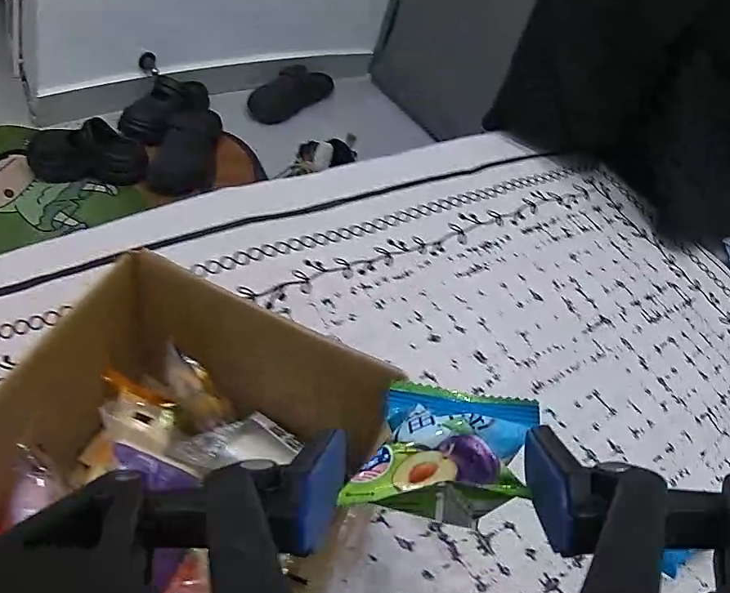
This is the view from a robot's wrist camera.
<question>Give me the range from the camera to the surface at (x=191, y=513).</question>
<answer>About 0.094 meters from the camera.</answer>
<question>Quick check: how far is the surface at (x=177, y=144) from the surface at (x=123, y=158)?</question>
<answer>Around 0.116 meters.</answer>
<question>Compared with the surface at (x=681, y=126), is the surface at (x=123, y=158) farther from the camera? Answer yes or no.</question>
<answer>yes</answer>
